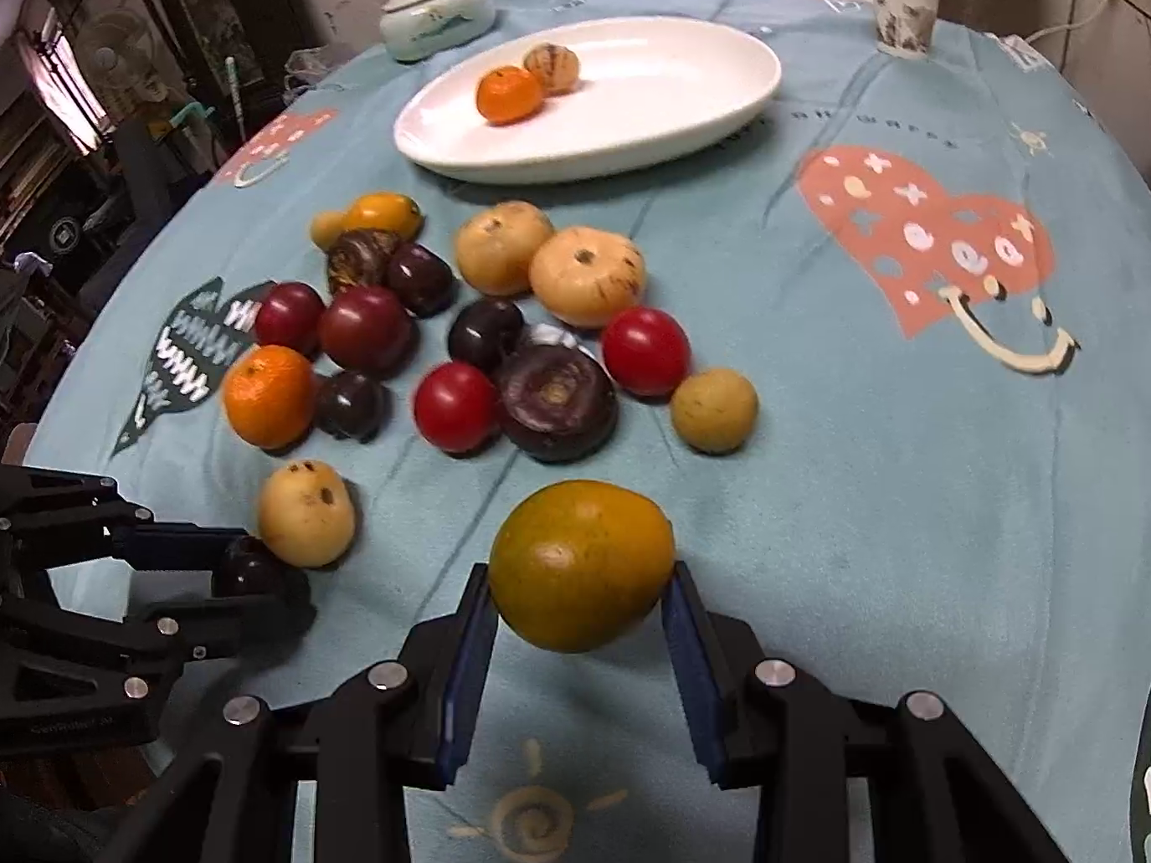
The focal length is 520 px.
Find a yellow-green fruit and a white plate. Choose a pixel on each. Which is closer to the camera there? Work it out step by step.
Yellow-green fruit: at (583, 562), depth: about 9.9 cm
White plate: at (675, 110), depth: about 26.9 cm
Depths: 9.9 < 26.9
Closer to the camera: yellow-green fruit
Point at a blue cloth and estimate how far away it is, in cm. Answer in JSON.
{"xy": [884, 487], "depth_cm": 15.3}
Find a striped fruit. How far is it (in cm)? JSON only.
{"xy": [553, 66], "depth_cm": 28.1}
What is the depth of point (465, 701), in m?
0.079
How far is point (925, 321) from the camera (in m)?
0.178
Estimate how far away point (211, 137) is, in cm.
132.6
